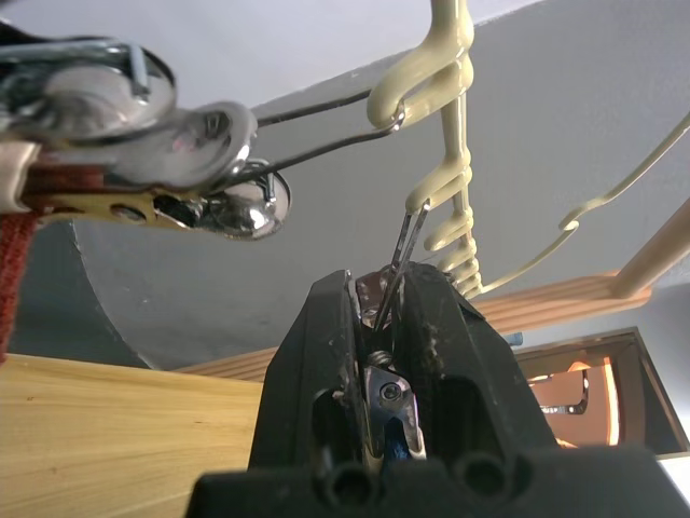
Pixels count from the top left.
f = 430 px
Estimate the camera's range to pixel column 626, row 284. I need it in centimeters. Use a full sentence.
The z-distance from the camera to pixel column 626, row 284 is 40.9 centimeters.
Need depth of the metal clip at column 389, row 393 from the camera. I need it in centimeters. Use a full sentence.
The estimated depth of the metal clip at column 389, row 393 from the camera is 8.3 centimeters.
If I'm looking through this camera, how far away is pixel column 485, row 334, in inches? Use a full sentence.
Pixel column 485, row 334 has a depth from the camera of 2.9 inches.
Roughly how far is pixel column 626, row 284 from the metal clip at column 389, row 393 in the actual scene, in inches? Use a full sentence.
A string stretched from pixel column 626, row 284 to the metal clip at column 389, row 393 would measure 16.6 inches.
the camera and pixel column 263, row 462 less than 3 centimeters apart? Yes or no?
no
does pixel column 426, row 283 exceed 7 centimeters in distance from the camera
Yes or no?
yes
